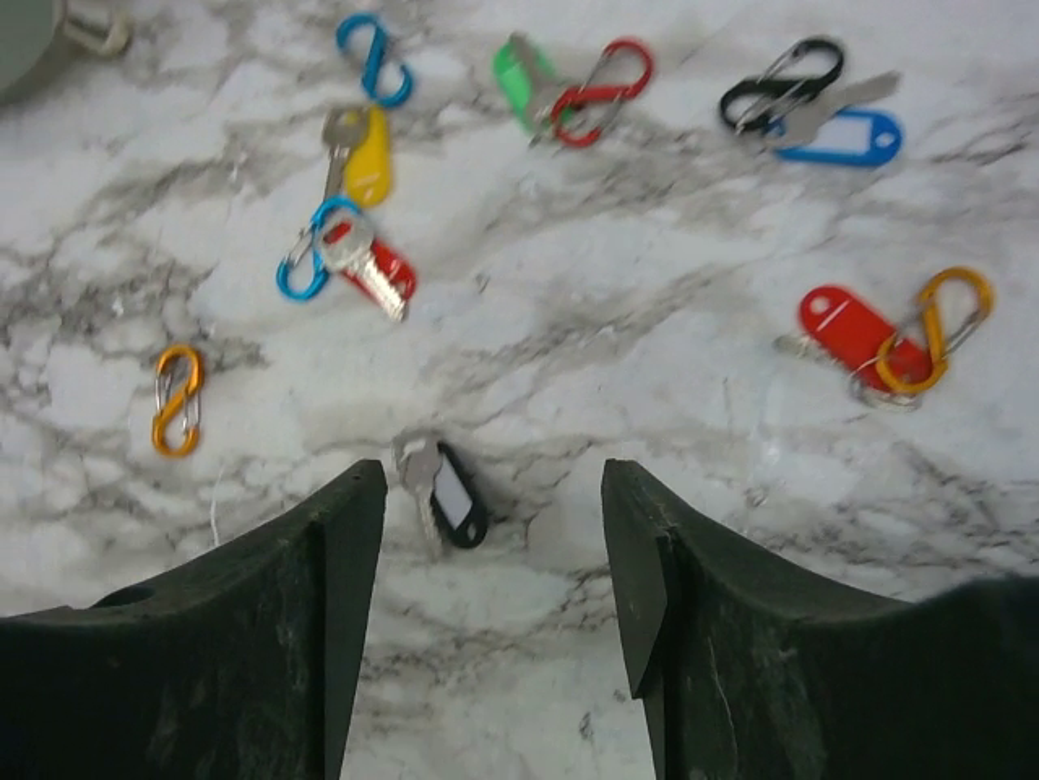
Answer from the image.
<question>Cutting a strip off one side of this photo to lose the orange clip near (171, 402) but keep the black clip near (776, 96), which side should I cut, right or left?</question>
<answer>left</answer>
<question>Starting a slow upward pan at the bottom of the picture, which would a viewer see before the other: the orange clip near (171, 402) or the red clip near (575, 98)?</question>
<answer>the orange clip</answer>
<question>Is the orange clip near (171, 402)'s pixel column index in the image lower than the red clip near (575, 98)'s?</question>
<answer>yes</answer>
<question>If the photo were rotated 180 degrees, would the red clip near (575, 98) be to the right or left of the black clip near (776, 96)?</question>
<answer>right</answer>
